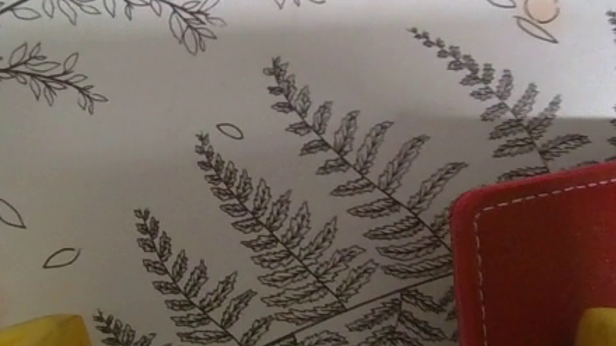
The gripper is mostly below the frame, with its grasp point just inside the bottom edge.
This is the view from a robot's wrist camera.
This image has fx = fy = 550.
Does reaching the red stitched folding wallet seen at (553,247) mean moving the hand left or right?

Right, as far as I can tell.

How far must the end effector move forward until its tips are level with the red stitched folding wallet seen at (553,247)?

Roughly 0.013 metres ahead of the tips.

